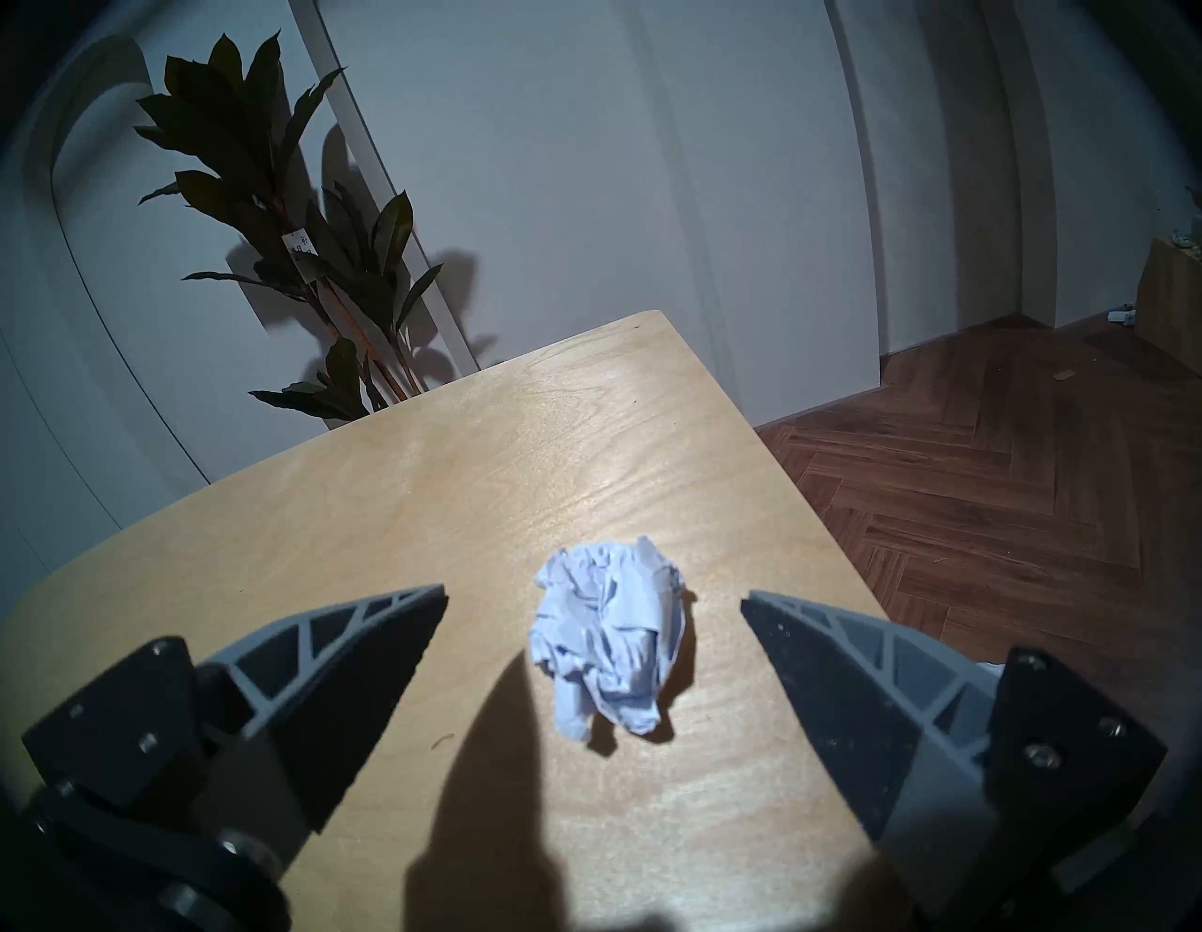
Operator: Would you say the crumpled white paper ball is wider than 0.02 m? Write 1 for yes and 0 for no.
Robot: 1
Operator: Can you tell how far the crumpled white paper ball is from the camera? Answer in a sentence.
Robot: It's roughly 0.109 m from the lens.
